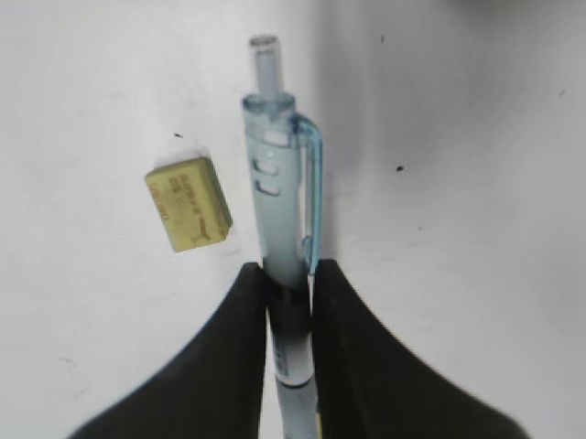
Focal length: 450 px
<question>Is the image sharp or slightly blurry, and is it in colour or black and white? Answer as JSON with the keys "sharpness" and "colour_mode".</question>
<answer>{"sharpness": "slightly blurry", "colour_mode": "colour"}</answer>
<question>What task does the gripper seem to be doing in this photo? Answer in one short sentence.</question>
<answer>It seems to be picking up or holding a pen.</answer>
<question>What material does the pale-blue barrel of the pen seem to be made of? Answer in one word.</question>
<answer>Plastic</answer>
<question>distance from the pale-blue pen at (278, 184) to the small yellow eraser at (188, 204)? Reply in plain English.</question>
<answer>Estimated: 3.2 in.</answer>
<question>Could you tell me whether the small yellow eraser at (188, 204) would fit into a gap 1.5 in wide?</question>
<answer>yes</answer>
